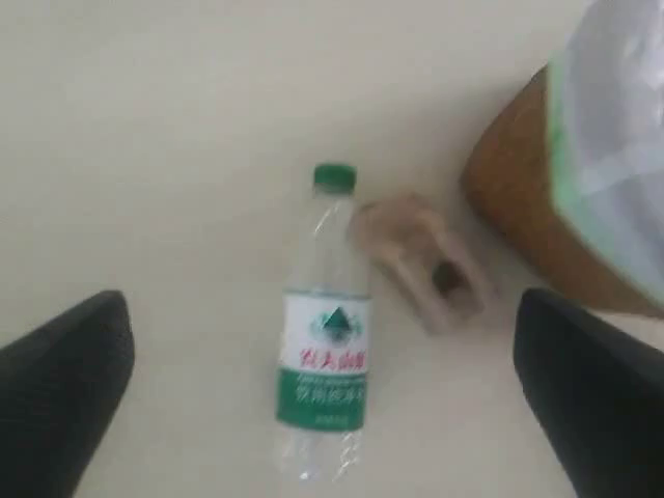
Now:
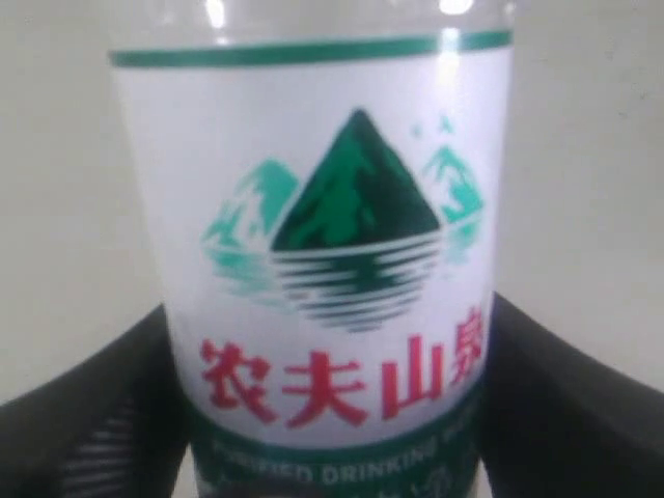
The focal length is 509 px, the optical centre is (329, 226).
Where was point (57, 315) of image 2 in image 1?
out of view
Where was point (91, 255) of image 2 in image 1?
out of view
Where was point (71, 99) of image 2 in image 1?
out of view
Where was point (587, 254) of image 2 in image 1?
hidden
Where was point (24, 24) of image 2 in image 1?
out of view
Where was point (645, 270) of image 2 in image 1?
hidden
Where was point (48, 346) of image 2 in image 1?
out of view
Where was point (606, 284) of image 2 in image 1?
hidden
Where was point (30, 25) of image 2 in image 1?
out of view
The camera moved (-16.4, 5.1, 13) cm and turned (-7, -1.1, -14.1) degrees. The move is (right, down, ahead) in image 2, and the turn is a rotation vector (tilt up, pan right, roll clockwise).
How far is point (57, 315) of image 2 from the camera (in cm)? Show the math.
Match in image 1: out of view, so can't triangulate
Estimated depth ~ 26.0 cm
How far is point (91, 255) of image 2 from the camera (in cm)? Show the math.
Match in image 1: out of view, so can't triangulate
Estimated depth ~ 25.9 cm
